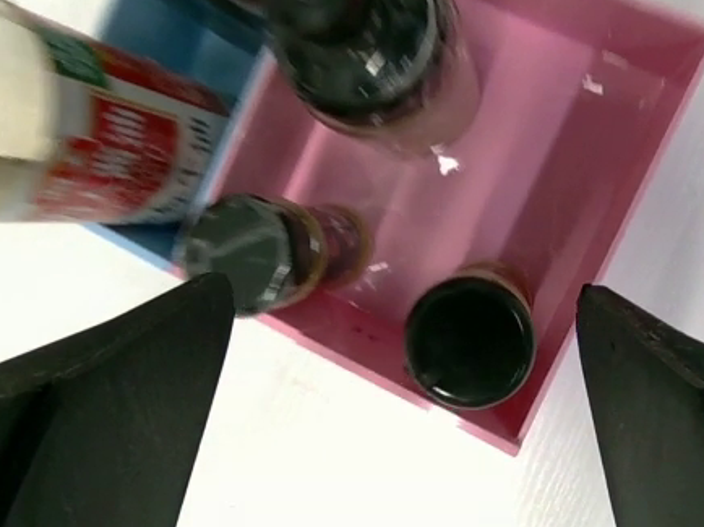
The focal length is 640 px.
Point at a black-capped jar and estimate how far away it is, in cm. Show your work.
Location: (281, 248)
Endpoints: (270, 308), (282, 200)
Apparent span = √((282 - 270)² + (308 - 200)²) = 109 px
Physical span ≈ 3.5 cm
Distance from the camera = focal length × physical span / apparent span = 640 × 3.5 / 109 = 20.6 cm
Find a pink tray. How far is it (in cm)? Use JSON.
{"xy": [586, 68], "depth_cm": 29.3}
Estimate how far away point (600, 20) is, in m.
0.253
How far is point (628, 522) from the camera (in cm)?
11.1
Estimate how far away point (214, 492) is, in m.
0.319
